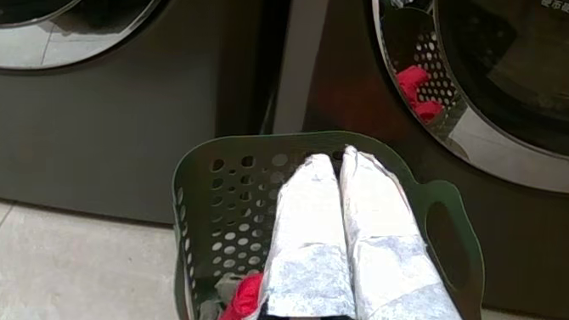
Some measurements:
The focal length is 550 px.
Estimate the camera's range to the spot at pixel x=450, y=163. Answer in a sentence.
Relative to the camera, the spot at pixel x=450, y=163 sits at a depth of 678 millimetres.
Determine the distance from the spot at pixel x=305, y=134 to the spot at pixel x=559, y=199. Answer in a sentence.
The distance from the spot at pixel x=305, y=134 to the spot at pixel x=559, y=199 is 331 millimetres.
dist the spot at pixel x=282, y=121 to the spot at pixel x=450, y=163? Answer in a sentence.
The spot at pixel x=282, y=121 and the spot at pixel x=450, y=163 sit about 217 millimetres from each other.
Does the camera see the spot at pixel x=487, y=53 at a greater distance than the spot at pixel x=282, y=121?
nope
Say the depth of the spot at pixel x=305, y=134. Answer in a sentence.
The spot at pixel x=305, y=134 appears at a camera distance of 661 millimetres.
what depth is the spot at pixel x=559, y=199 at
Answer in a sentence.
The range from the camera to the spot at pixel x=559, y=199 is 689 millimetres.
